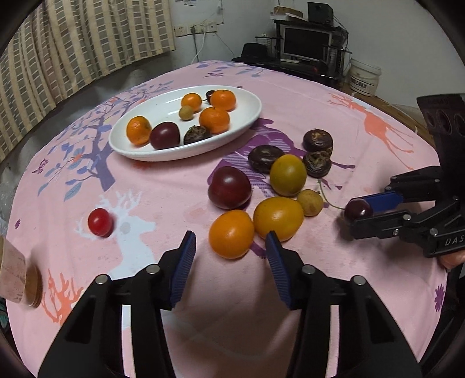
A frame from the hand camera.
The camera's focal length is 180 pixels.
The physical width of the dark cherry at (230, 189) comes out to 3.7 cm.
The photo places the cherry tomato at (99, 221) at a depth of 14.8 cm.
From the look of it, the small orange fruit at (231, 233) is 12.5 cm from the camera.
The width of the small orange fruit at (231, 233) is 3.4 cm.
